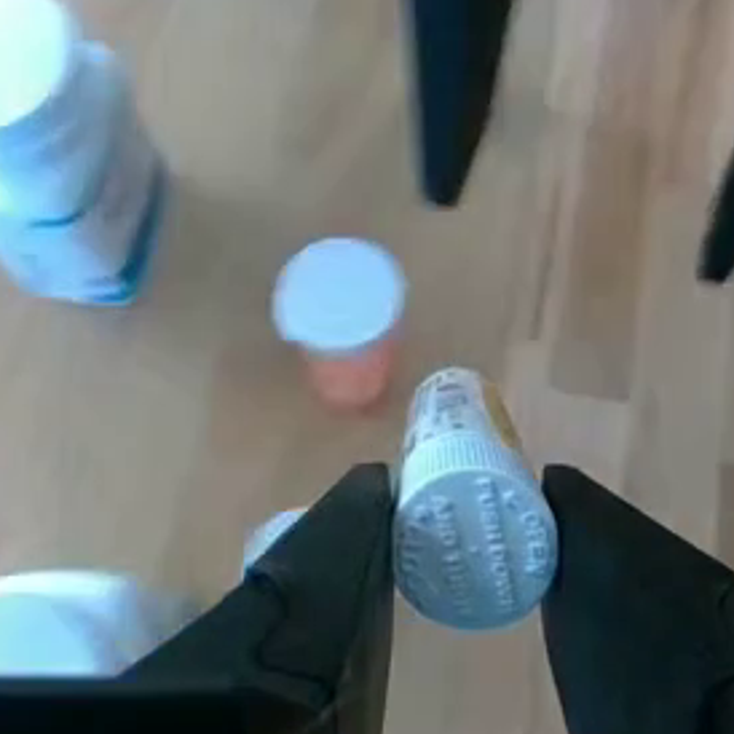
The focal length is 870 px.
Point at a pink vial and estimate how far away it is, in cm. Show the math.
Position in the image: (344, 282)
Edges: (277, 324), (397, 324)
Apparent span = 397 − 277 = 120 px
Real span ≈ 2.7 cm
Distance = focal length × real span ÷ apparent span = 870 × 2.7 ÷ 120 = 19.6 cm
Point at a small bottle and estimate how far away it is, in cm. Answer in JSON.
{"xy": [9, 87], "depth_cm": 18.4}
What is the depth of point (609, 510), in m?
0.091
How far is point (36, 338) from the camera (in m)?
0.253
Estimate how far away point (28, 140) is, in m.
0.189
